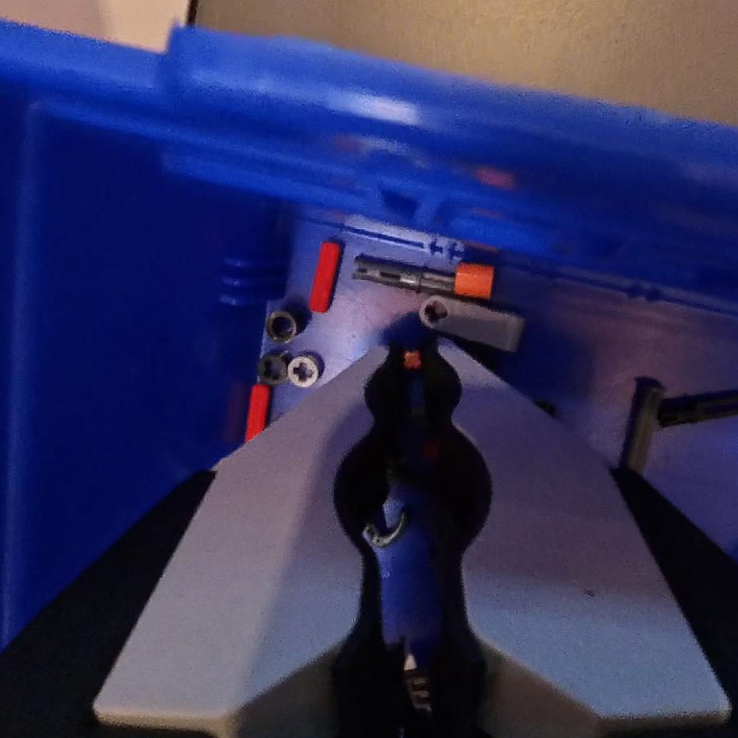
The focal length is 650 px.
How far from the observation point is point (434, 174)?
62 mm

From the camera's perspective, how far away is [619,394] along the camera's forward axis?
0.147m

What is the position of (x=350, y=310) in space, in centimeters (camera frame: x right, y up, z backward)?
(-0.3, 1.3, -15.6)

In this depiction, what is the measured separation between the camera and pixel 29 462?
9.5 centimetres

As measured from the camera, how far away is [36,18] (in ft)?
0.511

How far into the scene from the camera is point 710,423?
0.473 feet

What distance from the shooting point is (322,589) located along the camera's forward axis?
0.075 m

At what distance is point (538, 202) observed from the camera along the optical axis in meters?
0.064

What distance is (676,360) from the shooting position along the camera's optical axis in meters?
0.144

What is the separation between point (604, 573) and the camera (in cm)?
7.5
